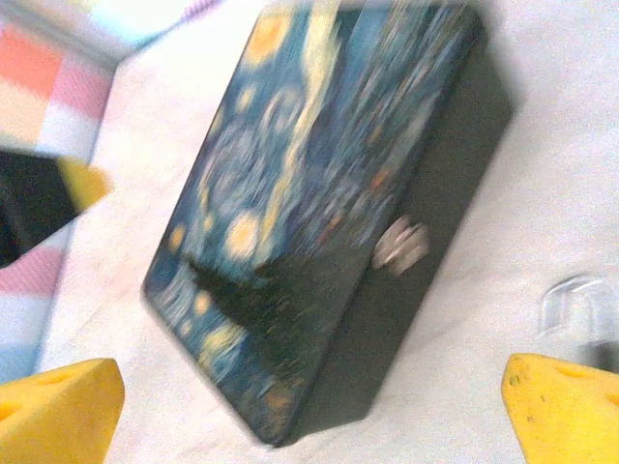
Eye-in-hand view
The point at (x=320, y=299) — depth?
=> Roughly 19.1 cm.
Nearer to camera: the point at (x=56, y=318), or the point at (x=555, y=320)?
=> The point at (x=555, y=320), I think.
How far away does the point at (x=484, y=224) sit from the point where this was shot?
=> It's about 23.1 cm away.
